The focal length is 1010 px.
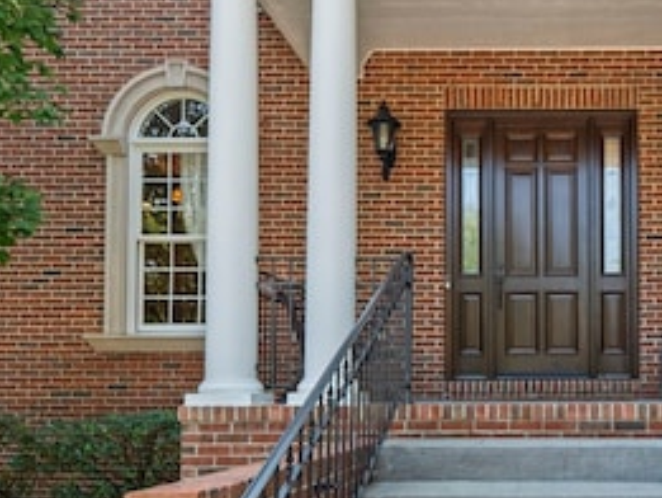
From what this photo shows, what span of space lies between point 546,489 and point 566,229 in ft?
12.9

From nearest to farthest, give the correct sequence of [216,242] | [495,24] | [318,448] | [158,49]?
[318,448] → [216,242] → [495,24] → [158,49]

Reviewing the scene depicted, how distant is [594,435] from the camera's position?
5.31m

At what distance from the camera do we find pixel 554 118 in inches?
329

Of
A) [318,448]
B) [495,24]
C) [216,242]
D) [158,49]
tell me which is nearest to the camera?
[318,448]

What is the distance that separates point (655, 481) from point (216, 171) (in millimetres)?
2852

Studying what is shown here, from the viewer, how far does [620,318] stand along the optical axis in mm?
8117

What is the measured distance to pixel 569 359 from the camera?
8155 mm

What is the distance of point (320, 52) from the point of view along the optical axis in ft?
18.6

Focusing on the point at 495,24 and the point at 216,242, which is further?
the point at 495,24

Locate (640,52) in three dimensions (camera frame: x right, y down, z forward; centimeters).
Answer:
(256, -164, 810)

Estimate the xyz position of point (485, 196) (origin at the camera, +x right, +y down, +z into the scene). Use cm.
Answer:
(130, -44, 840)

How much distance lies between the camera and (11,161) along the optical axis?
915 centimetres

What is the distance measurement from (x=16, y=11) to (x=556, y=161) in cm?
430

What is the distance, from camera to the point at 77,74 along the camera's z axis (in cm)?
915

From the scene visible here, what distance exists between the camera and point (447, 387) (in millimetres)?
8048

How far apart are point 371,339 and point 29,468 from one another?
3.75 metres

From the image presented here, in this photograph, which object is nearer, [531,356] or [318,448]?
[318,448]

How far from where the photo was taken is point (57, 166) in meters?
9.11

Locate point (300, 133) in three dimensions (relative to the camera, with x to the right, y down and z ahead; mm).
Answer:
(-227, -970, 8705)

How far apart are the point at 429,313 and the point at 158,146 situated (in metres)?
2.78

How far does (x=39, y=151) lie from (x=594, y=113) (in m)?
4.69
